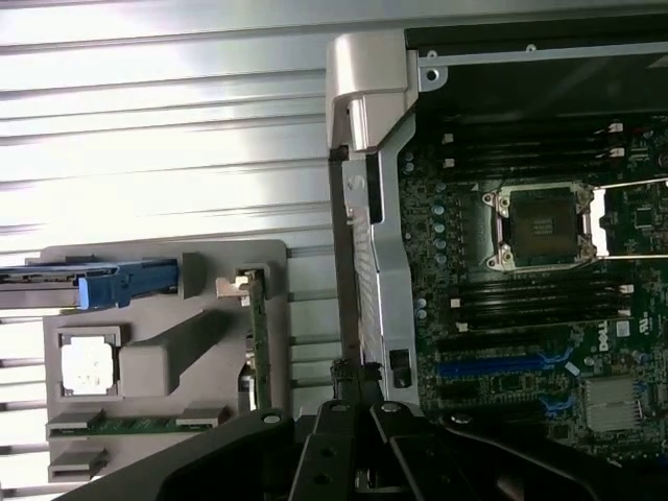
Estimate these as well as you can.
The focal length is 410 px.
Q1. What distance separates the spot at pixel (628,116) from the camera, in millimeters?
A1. Maybe 352 millimeters.

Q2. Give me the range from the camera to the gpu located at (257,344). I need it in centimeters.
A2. Estimated at 29.4 centimeters.

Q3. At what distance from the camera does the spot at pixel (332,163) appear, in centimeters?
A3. 35.5 centimeters.

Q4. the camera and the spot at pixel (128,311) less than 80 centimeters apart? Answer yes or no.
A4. Yes.

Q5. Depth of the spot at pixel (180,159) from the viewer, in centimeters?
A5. Maybe 36.8 centimeters.

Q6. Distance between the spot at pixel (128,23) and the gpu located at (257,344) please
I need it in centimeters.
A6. Around 30.6 centimeters.

